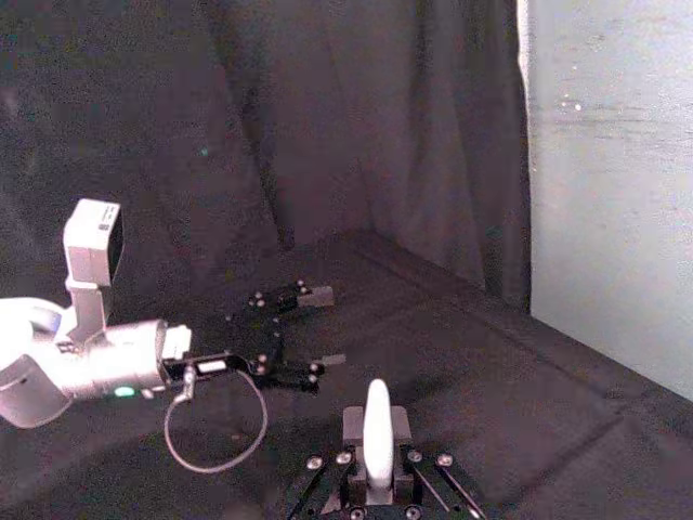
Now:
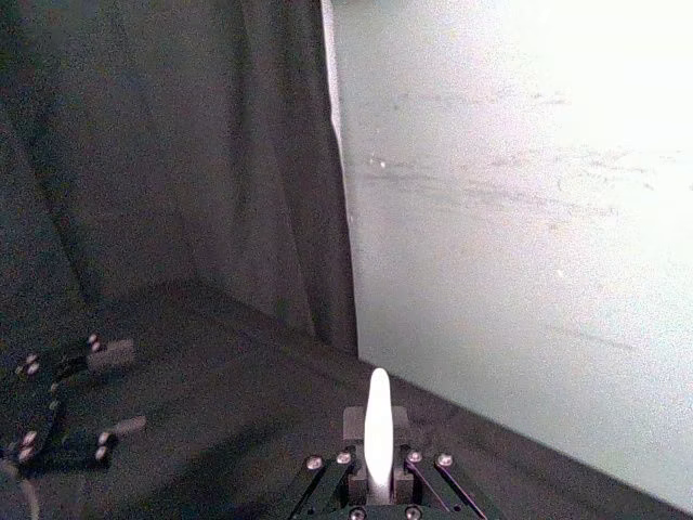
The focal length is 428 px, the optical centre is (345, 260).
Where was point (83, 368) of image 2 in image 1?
[294, 307]
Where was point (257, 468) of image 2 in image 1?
[438, 411]
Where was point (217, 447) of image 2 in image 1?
[401, 387]
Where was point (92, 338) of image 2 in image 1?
[300, 283]
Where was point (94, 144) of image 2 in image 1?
[290, 105]
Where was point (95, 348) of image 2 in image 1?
[303, 291]
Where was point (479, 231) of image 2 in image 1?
out of view
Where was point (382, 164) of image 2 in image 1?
[577, 106]
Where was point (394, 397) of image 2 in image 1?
[580, 364]
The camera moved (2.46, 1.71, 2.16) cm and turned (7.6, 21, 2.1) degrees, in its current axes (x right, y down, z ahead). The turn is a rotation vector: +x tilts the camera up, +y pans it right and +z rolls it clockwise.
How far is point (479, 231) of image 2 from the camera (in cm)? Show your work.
Match in image 1: out of view, so can't triangulate
Estimated depth ≈ 68.9 cm
